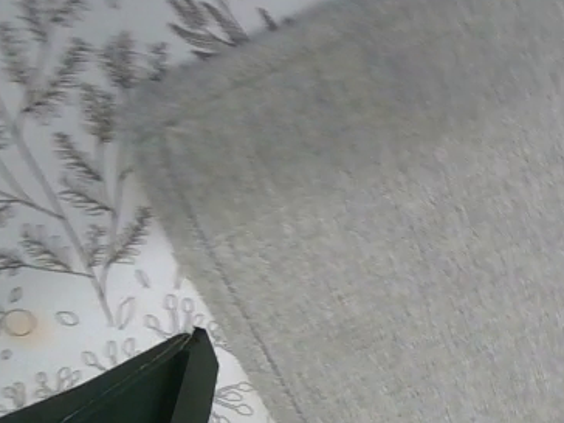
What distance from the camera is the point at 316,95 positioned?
215mm

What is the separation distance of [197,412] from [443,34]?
14.2 cm

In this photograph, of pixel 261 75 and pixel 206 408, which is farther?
pixel 261 75

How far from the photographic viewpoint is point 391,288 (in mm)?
239

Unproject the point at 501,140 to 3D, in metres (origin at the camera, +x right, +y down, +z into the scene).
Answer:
(0.077, -0.026, 0.228)

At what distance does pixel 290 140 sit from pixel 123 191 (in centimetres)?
5.3

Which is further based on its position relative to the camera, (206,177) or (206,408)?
(206,177)

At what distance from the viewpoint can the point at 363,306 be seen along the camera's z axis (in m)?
0.239

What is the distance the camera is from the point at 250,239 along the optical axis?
226 millimetres

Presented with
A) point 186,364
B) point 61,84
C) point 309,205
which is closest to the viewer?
point 186,364

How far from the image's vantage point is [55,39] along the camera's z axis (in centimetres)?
20.1

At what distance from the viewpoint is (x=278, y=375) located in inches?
9.54

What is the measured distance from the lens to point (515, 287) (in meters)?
0.247

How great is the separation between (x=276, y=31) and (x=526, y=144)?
96 millimetres

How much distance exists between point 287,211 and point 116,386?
0.120 meters

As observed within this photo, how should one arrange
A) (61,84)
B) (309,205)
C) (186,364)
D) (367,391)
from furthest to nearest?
(367,391)
(309,205)
(61,84)
(186,364)

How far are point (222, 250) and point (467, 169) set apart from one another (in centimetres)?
8.8

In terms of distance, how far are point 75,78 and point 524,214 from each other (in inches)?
6.12

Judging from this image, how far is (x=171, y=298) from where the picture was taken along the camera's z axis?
8.98 inches

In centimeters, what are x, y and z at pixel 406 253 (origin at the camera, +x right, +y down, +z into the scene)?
(4.5, 1.5, 23.6)

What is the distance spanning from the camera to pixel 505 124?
0.744ft

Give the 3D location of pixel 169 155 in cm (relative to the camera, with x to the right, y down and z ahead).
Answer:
(-3.3, -1.7, 21.5)

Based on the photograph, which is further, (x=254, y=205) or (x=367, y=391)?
(x=367, y=391)
